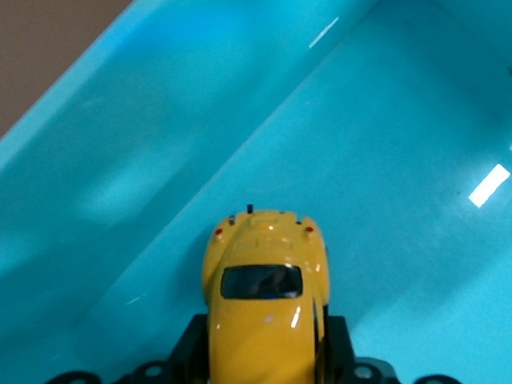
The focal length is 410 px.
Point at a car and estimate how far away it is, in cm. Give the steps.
Position in the image: (264, 326)
Opposite edges: (206, 325), (326, 320)
Size in pixels = sqrt((326 - 206)^2 + (325 - 320)^2) = 120 px
Actual size: about 4.0 cm
Depth = focal length * actual size / size in pixels = 410 * 4.0 / 120 = 13.7 cm
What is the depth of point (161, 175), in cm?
13.7
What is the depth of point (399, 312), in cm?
17.0
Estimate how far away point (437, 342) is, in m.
0.168
